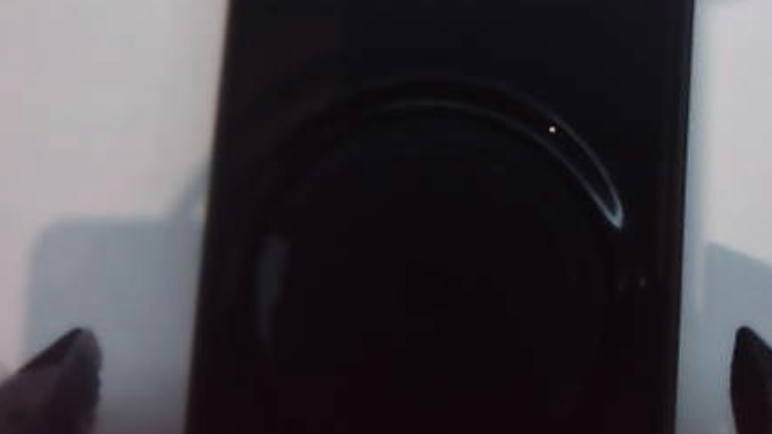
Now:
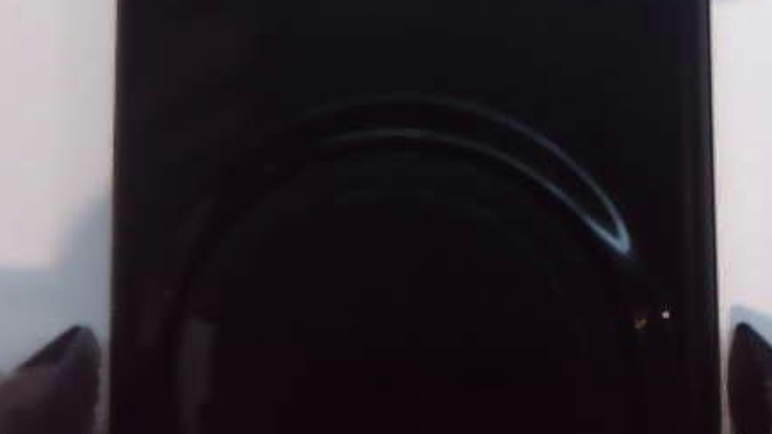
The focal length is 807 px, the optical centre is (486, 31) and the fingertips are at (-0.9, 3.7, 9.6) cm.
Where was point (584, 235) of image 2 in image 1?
[581, 195]
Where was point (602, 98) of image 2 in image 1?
[606, 85]
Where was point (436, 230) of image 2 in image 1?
[469, 189]
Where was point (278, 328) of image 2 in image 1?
[340, 262]
